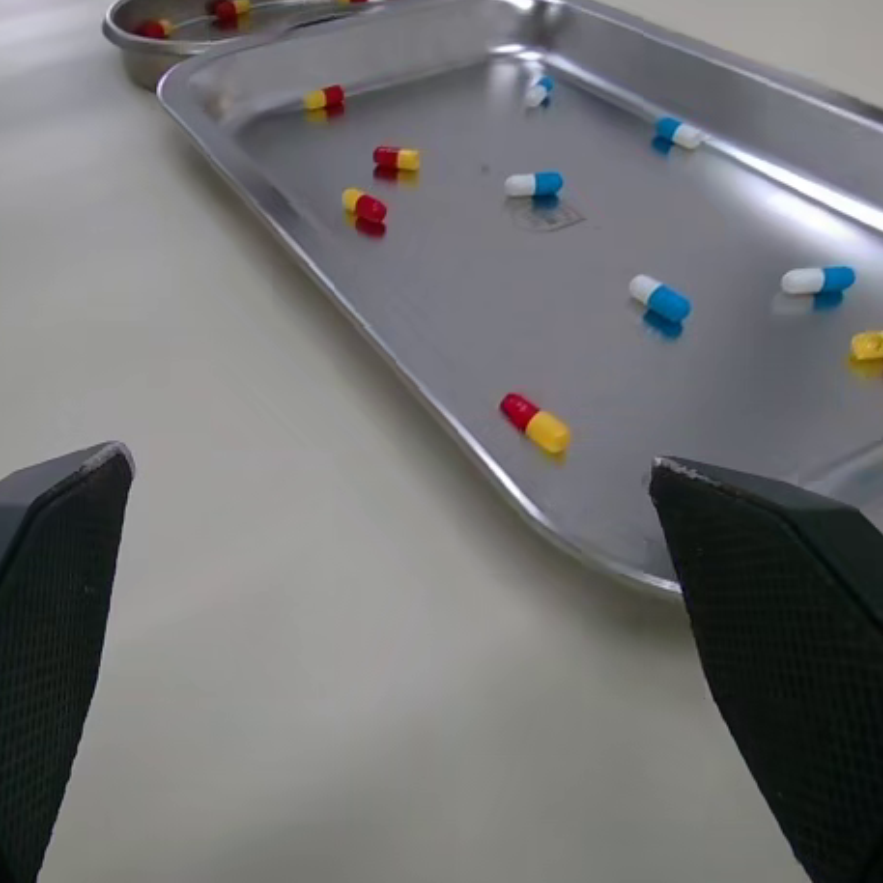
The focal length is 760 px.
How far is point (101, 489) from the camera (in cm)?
9.0
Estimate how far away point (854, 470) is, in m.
0.176
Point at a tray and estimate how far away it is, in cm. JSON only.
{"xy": [491, 294], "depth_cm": 23.3}
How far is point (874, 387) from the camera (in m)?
0.196
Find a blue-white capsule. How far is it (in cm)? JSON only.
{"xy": [804, 279], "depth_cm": 22.1}
